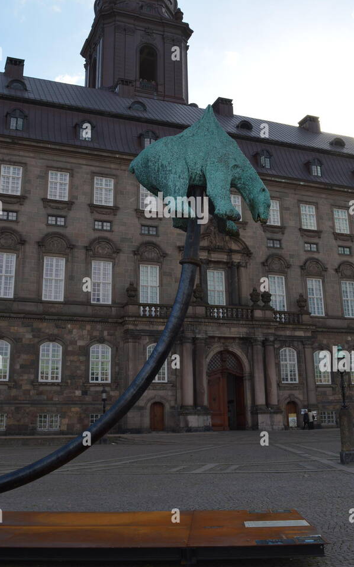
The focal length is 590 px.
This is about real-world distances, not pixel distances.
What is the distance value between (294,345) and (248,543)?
33.2 metres

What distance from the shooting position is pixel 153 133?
39191mm

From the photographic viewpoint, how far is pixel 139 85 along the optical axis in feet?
168

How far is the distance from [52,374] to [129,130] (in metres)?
16.7

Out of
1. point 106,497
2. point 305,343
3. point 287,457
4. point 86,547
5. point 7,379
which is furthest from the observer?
point 305,343

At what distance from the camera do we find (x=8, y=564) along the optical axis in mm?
6725

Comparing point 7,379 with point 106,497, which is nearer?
point 106,497

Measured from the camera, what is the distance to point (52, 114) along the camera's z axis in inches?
1470

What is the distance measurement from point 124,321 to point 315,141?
25.2m

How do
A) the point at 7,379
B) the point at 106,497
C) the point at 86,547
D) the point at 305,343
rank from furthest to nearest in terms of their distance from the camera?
the point at 305,343 > the point at 7,379 > the point at 106,497 > the point at 86,547

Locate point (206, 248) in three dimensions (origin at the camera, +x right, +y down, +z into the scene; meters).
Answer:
(1.90, -2.27, 38.47)

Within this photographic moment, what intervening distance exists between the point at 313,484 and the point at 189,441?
16.7 metres

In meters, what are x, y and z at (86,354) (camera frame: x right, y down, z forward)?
(-5.17, 4.01, 34.24)

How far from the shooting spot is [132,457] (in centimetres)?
2223

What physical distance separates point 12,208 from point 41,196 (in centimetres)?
188

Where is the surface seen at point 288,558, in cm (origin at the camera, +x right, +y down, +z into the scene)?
(124, 304, 689)

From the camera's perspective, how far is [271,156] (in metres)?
42.8

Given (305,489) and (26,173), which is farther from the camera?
(26,173)

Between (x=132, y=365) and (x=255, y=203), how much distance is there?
81.7 ft

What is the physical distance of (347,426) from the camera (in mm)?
18330

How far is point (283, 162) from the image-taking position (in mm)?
43277

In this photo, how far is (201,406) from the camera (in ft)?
113

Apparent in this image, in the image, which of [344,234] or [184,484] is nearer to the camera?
[184,484]
